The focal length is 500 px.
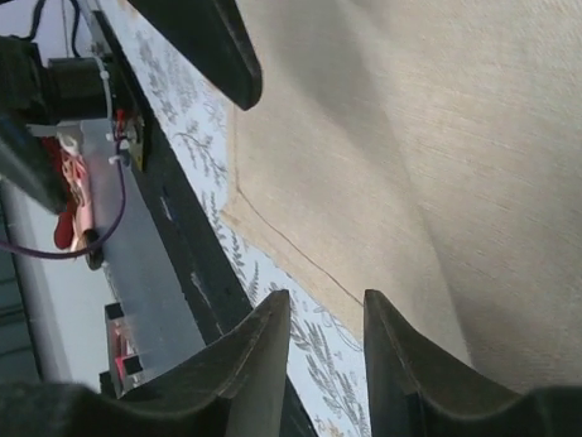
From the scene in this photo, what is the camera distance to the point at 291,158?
0.799 ft

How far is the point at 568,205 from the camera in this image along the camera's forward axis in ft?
0.402

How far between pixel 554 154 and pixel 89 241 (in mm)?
925

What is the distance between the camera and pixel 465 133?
147 millimetres

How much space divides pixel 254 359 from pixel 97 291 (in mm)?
2598

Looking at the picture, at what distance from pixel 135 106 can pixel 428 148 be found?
0.382 metres

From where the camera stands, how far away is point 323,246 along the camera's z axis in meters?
0.231

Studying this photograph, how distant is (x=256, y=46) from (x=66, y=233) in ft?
2.944

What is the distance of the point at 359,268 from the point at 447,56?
96 millimetres

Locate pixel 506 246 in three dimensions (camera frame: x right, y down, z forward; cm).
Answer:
(6.4, 0.8, 14.2)

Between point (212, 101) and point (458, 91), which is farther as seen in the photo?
point (212, 101)

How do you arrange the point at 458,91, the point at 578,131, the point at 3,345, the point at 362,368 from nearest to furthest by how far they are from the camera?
the point at 578,131
the point at 458,91
the point at 362,368
the point at 3,345

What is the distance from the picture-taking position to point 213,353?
0.315 feet

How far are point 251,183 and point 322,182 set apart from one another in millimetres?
73

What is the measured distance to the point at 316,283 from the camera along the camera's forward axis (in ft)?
0.797

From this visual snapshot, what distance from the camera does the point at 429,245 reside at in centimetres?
17.0

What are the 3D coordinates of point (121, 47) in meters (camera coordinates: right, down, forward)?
(-0.164, -0.167, 0.503)

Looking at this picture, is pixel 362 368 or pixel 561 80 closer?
pixel 561 80

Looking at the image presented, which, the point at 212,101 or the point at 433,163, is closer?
the point at 433,163

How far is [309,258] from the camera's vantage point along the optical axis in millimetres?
243

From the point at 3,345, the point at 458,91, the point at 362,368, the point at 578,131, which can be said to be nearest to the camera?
the point at 578,131

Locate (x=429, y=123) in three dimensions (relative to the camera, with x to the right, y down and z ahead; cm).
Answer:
(4.5, -3.1, 15.9)

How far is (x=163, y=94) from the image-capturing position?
1.353ft
